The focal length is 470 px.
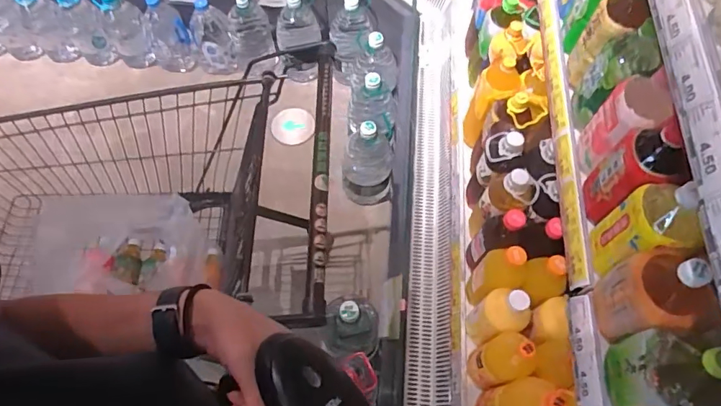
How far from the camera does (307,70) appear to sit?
1.841 m

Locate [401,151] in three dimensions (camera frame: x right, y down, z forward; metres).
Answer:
(0.144, -0.185, 1.685)

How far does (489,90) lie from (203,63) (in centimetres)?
119.5

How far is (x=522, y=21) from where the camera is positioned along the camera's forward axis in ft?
3.887

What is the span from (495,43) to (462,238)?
486mm

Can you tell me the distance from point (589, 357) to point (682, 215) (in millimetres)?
248

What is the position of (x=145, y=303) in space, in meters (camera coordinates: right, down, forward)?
(-0.199, 0.093, 0.428)

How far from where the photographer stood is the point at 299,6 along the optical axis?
1681mm

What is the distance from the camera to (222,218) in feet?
3.996

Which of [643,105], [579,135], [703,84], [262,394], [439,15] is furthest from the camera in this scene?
[439,15]

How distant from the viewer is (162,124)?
37.46 inches

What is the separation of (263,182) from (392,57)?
620 millimetres

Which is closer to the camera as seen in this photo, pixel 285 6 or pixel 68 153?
pixel 68 153

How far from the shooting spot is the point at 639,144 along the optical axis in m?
0.665

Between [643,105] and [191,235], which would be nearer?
[643,105]

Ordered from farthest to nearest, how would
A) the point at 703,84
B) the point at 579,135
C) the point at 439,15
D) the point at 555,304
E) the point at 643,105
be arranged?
the point at 439,15, the point at 555,304, the point at 579,135, the point at 643,105, the point at 703,84

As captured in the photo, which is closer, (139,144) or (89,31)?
(139,144)

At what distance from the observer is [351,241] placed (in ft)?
5.256

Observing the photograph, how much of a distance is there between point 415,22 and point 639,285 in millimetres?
1171

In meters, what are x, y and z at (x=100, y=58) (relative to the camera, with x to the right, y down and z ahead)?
(-1.035, -0.573, 1.836)

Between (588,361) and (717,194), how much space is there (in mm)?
334

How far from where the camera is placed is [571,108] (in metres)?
0.873

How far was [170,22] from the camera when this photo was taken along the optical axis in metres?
1.725
